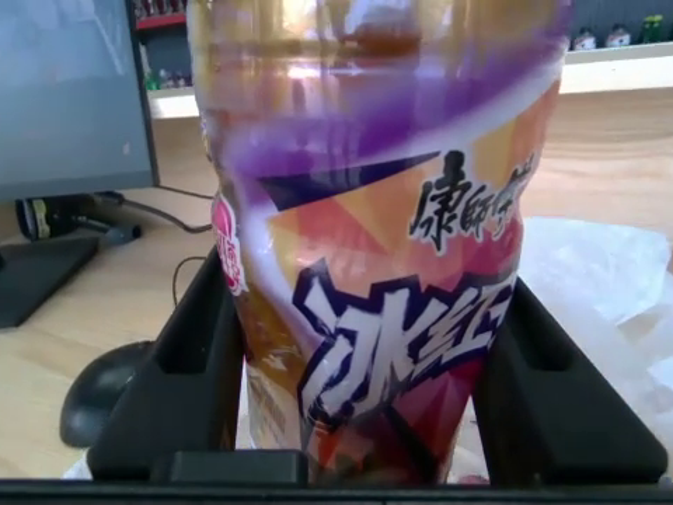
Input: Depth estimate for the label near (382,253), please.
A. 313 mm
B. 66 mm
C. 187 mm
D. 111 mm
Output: B.
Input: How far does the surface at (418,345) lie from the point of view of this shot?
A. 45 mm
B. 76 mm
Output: B.
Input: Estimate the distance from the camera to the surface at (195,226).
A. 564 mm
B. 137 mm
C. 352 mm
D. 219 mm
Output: A.
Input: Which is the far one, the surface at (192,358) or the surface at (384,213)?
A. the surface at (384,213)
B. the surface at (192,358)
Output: B.
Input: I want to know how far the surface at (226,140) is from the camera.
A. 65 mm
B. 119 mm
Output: A.
